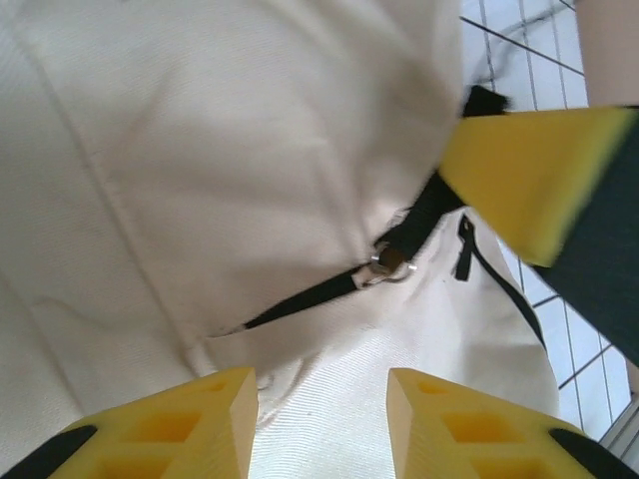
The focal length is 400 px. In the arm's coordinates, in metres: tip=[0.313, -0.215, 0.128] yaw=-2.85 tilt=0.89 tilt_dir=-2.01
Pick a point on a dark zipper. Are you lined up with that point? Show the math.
Dark zipper: at (466, 229)
Spot straight below the gripper: (205, 355)
Error right in the picture ≈ 0.215 m
Error up in the picture ≈ 0.075 m
Picture right, in the arm's axes = (cos(yaw), sin(yaw)) = (cos(-2.85), sin(-2.85)) = (-0.958, -0.287)
Picture up, in the arm's axes = (-sin(yaw), cos(yaw)) = (0.287, -0.958)
Move = error right × picture right + error up × picture up = 0.215 × (-0.958, -0.287) + 0.075 × (0.287, -0.958) = (-0.184, -0.134) m
New position = tip + move = (0.313, -0.215) + (-0.184, -0.134) = (0.129, -0.349) m
Length of the move = √((-0.184)² + (-0.134)²) = 0.228 m
Lined up (within 0.02 m)? 0.228 ≥ 0.02, so no
